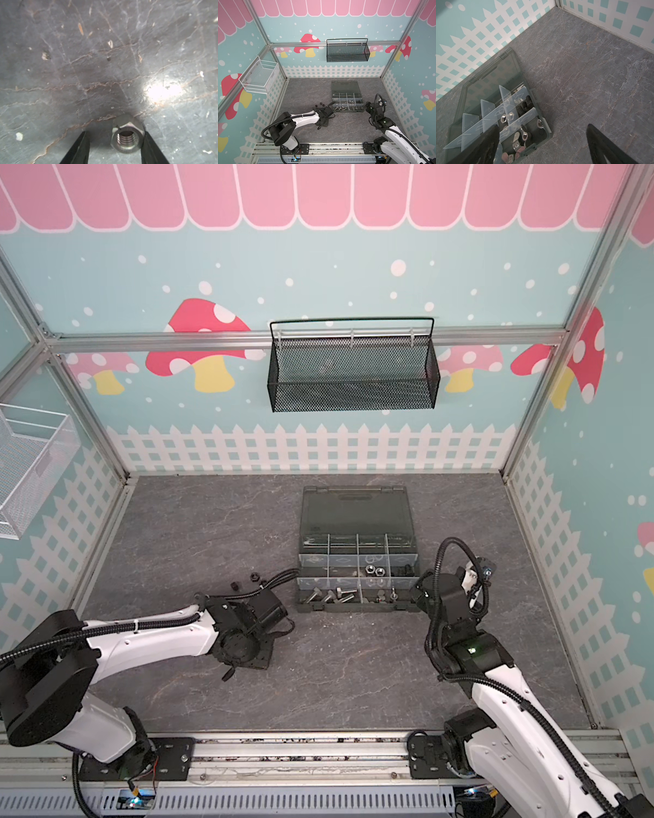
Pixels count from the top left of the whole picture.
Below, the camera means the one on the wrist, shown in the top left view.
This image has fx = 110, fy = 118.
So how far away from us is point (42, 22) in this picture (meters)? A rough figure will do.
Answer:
0.07m
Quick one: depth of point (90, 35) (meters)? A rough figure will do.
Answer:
0.07m
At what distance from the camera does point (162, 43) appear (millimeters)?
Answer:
74mm
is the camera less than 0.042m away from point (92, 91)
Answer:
no
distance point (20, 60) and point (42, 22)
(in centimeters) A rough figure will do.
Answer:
3cm
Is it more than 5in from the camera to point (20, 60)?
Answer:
no
